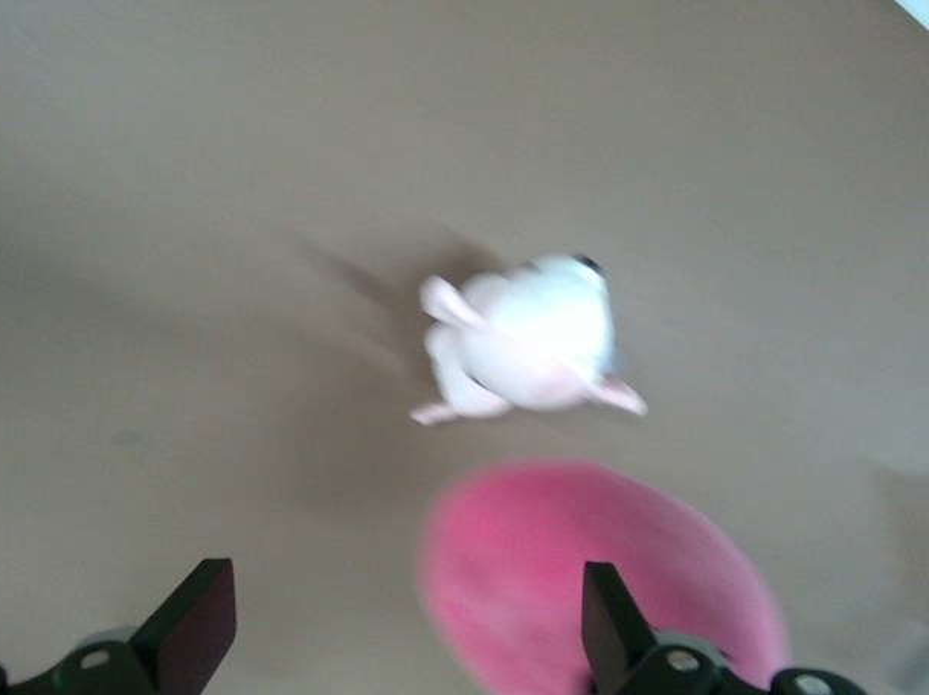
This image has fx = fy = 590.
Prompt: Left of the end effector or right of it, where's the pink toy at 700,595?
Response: right

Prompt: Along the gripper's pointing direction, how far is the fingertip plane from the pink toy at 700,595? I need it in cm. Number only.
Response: 3.8

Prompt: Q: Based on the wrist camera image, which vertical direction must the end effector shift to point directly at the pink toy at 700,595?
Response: down

